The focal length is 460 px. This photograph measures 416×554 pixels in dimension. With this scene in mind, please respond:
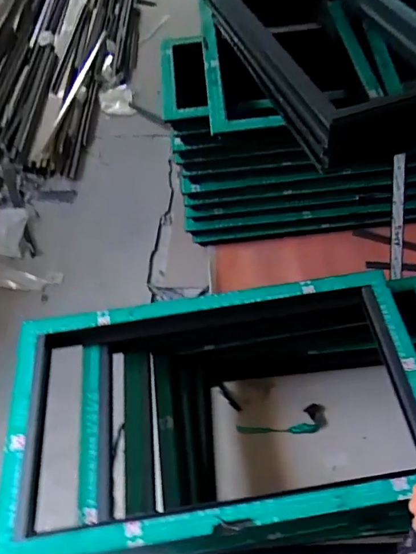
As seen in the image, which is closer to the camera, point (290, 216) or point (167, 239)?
point (290, 216)

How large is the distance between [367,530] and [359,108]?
1006mm

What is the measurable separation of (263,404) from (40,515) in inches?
29.42

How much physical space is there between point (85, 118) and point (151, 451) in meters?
2.017

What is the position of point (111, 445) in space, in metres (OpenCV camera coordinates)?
(-0.304, 0.536, 1.435)

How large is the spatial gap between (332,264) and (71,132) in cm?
169.5

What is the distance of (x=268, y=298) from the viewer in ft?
4.050

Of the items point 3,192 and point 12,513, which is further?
point 3,192

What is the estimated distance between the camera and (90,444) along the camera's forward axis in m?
1.104

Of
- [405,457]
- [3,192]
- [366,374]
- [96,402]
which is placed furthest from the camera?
[3,192]

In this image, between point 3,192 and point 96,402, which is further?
point 3,192

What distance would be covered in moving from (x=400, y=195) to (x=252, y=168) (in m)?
0.519

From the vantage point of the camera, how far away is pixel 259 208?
182.1cm

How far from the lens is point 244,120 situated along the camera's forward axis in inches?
48.63

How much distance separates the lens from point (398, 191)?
59.02 inches

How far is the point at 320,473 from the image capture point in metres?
1.399

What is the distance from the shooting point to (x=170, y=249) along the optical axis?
6.700 feet

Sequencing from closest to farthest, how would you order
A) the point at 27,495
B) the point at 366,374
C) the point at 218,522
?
the point at 218,522 → the point at 27,495 → the point at 366,374

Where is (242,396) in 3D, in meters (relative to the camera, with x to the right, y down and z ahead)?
(0.121, 0.414, 1.554)

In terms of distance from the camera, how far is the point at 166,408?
1509 millimetres

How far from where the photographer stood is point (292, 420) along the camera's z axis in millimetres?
1467

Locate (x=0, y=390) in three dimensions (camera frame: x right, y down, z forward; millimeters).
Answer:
(-797, 442, 1785)

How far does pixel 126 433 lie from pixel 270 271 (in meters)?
0.944
